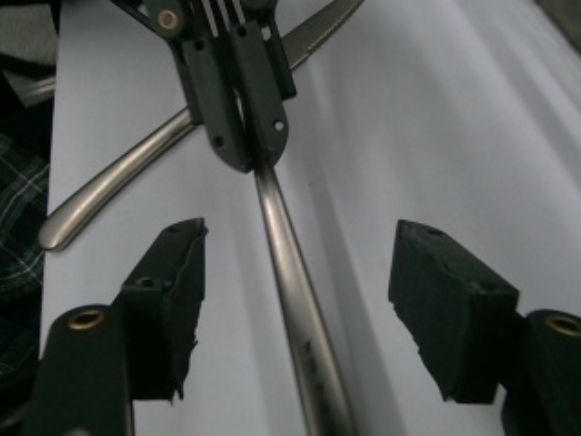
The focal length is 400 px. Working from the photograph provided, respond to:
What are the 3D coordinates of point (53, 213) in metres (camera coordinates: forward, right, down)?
(0.179, -0.113, -0.002)

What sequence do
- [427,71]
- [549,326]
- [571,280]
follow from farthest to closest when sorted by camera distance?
[427,71] → [571,280] → [549,326]

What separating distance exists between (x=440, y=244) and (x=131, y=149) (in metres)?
0.16

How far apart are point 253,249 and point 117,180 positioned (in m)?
0.08

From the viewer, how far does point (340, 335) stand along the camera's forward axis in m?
0.15

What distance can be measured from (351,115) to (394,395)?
120 millimetres

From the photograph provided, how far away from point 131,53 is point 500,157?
20.5cm

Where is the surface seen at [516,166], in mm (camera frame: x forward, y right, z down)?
(167, 91, -21)

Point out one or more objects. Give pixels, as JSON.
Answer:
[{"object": "metal fork", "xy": [287, 246]}]

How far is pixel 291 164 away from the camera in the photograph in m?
0.18

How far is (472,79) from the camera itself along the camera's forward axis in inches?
7.42

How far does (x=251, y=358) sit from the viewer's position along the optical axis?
146mm

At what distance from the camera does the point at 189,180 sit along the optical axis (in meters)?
0.18

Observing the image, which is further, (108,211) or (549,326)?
(108,211)

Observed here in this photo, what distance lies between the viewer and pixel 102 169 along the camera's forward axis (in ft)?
0.62

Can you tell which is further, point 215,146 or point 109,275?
point 109,275

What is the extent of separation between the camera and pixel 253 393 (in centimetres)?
14.1

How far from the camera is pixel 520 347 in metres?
0.07
